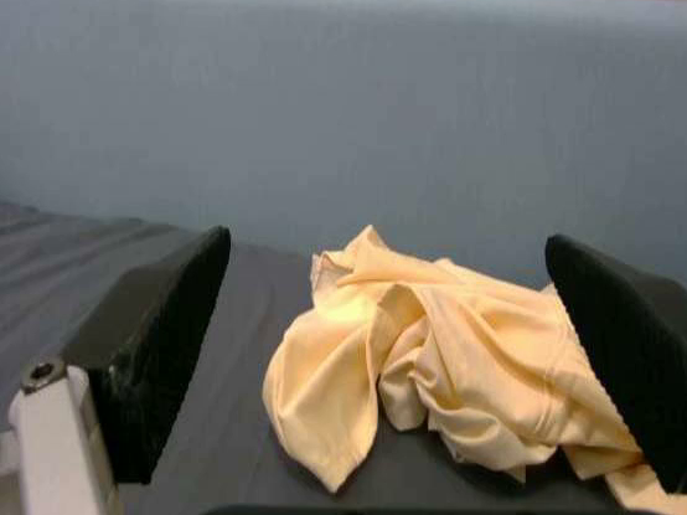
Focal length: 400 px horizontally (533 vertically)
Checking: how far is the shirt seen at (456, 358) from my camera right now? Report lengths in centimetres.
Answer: approx. 33.7 cm
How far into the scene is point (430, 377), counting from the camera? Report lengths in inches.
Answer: approx. 13.5 in
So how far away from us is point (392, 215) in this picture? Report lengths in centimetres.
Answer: approx. 71.7 cm
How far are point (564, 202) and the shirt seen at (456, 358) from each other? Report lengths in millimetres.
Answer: approx. 448 mm
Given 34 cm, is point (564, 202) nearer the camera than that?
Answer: no
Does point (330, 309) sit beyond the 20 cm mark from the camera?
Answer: yes
